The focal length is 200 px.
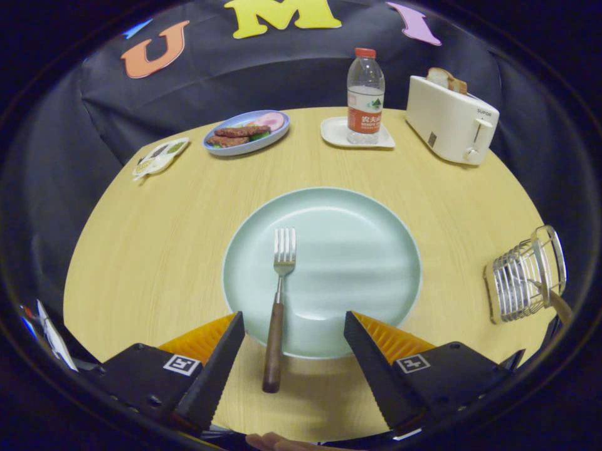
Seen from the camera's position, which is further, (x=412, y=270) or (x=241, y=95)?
(x=241, y=95)

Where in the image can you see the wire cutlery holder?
(522,279)

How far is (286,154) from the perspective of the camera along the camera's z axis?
36.2cm

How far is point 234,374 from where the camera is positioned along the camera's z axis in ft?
0.471

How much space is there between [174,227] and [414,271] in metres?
0.348

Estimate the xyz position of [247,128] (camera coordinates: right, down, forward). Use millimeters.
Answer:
(-119, -254, 396)

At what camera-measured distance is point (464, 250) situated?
0.197 metres

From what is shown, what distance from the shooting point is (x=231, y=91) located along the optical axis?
50.8 centimetres

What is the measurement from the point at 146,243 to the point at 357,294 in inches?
13.34

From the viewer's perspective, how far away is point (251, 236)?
0.773 ft

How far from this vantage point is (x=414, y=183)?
28.0 centimetres

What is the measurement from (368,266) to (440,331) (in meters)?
0.125

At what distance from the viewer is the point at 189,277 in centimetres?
22.5

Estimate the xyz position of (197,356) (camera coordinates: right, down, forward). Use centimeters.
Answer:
(-5.3, 7.7, 7.1)

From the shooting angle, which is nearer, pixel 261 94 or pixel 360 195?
pixel 360 195

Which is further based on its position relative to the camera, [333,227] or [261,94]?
[261,94]

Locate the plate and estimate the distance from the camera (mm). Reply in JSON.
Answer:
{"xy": [353, 250], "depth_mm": 220}

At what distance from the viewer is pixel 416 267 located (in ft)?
0.593

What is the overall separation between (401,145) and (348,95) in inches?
6.35
